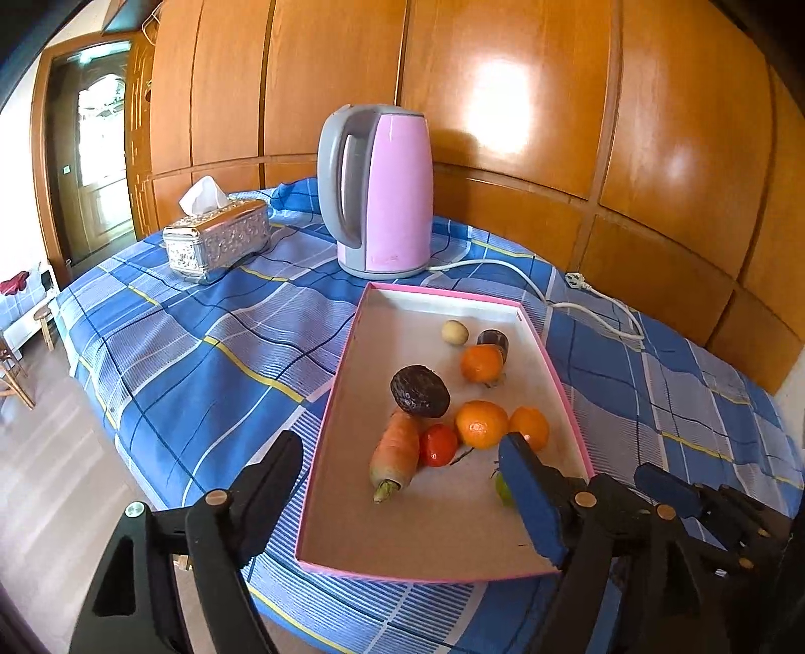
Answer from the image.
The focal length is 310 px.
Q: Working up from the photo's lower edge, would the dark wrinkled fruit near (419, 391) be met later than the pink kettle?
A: no
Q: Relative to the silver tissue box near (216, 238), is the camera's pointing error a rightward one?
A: yes
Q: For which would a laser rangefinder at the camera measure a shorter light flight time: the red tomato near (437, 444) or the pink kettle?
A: the red tomato
